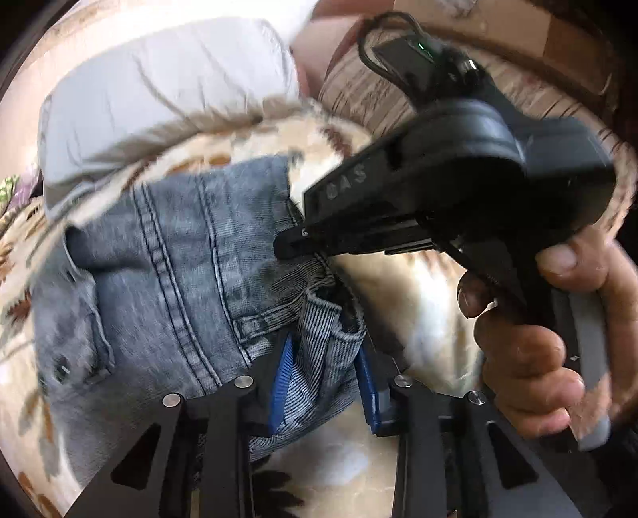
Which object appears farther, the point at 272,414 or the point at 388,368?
the point at 388,368

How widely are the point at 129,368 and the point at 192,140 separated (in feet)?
1.49

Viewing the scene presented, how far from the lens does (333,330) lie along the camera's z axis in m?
0.10

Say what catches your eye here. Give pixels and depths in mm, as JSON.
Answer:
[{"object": "grey-white pillow", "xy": [159, 95], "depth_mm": 346}]

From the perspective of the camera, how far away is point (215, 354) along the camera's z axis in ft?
0.41

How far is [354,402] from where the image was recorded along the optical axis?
0.13m

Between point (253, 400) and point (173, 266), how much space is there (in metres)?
0.11

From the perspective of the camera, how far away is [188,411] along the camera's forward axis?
6.1cm

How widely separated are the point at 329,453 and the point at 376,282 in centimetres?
13.0

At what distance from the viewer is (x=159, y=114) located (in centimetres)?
35.6

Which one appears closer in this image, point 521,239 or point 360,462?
point 521,239

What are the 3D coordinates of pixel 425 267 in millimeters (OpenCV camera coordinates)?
(92, 7, 203)

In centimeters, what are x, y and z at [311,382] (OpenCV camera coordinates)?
(-0.4, 5.7, 10.6)

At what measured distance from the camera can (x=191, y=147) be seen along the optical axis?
0.39 metres

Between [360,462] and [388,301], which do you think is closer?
[360,462]

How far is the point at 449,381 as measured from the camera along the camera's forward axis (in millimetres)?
146

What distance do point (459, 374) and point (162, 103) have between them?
0.61 metres

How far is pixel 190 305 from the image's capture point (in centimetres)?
13.3
